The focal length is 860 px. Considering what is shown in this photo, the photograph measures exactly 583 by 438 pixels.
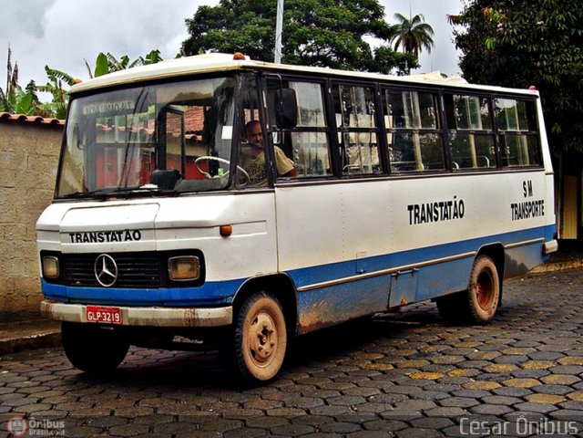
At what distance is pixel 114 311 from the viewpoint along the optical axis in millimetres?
6434

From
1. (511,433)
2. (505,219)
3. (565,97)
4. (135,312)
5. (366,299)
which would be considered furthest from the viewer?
(565,97)

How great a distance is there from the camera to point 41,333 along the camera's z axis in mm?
8977

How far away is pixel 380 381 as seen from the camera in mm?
6691

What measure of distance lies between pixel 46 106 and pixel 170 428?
510 inches

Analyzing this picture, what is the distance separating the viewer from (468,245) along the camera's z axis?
935 centimetres

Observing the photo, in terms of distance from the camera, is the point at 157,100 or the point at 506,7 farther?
the point at 506,7

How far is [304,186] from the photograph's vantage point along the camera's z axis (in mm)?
7047

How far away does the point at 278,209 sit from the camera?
6754 mm

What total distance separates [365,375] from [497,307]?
4.49 metres

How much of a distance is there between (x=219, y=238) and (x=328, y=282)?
4.61 ft

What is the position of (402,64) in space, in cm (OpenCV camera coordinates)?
(555, -775, 4309)

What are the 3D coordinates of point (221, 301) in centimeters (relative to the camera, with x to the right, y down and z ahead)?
(-50, 60, 621)

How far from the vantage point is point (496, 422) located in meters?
5.36

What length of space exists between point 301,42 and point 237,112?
34.7m

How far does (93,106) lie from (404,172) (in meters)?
3.06

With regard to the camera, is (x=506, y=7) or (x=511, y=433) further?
(x=506, y=7)

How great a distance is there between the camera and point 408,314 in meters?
10.7

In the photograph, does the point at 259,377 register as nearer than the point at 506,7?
Yes

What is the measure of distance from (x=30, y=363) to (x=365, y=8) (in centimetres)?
3770

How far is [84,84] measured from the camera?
7309 millimetres

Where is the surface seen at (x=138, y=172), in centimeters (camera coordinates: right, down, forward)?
(-122, -37, 683)

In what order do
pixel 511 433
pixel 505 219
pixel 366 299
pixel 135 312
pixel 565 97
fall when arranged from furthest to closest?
1. pixel 565 97
2. pixel 505 219
3. pixel 366 299
4. pixel 135 312
5. pixel 511 433
